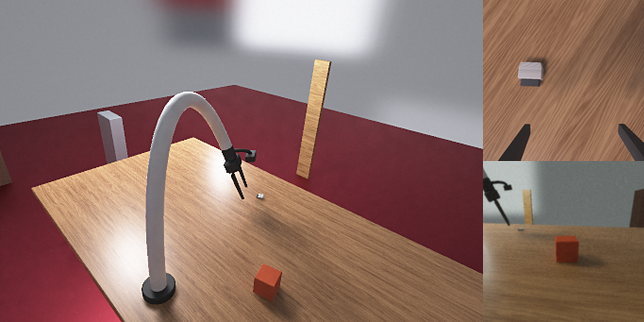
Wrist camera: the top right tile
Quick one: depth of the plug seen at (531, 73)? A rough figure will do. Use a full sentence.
The plug seen at (531, 73) sits 20 cm from the camera.
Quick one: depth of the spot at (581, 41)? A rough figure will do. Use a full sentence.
The spot at (581, 41) sits 21 cm from the camera.
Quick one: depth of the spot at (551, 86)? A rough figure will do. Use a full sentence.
The spot at (551, 86) sits 21 cm from the camera.
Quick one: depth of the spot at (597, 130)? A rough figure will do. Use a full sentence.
The spot at (597, 130) sits 19 cm from the camera.
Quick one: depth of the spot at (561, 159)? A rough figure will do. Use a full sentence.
The spot at (561, 159) sits 19 cm from the camera.
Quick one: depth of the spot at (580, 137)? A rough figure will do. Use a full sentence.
The spot at (580, 137) sits 19 cm from the camera.
